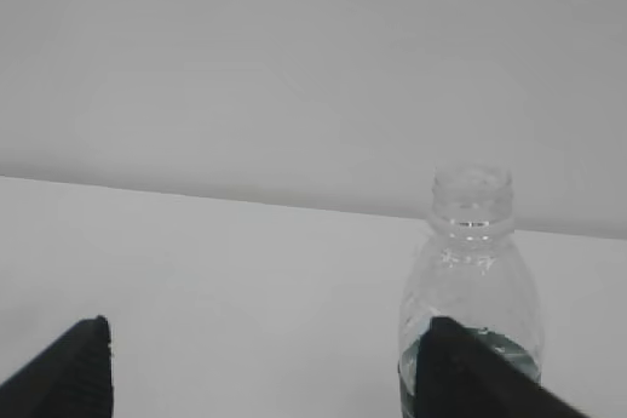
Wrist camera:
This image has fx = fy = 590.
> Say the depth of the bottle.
231 millimeters
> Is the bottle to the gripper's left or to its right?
right
